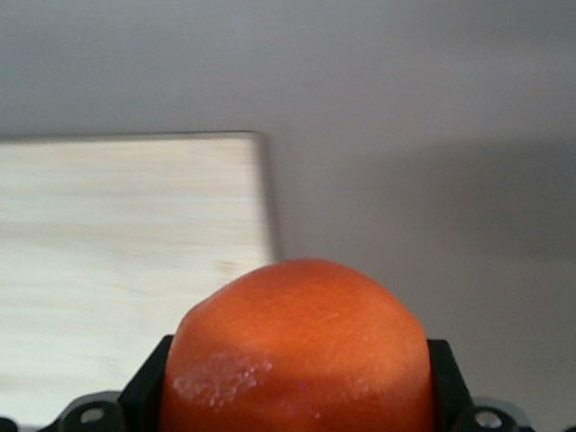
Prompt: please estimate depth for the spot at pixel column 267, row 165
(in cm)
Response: Somewhere near 34.3 cm.

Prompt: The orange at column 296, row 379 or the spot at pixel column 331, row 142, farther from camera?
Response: My answer is the spot at pixel column 331, row 142.

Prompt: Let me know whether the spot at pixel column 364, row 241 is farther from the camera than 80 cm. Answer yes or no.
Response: no

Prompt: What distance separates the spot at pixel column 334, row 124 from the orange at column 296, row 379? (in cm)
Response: Estimated: 22.3 cm.

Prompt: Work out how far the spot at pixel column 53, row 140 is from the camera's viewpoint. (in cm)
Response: Somewhere near 35.9 cm.

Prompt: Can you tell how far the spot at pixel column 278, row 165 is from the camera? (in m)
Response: I'd say 0.342 m.

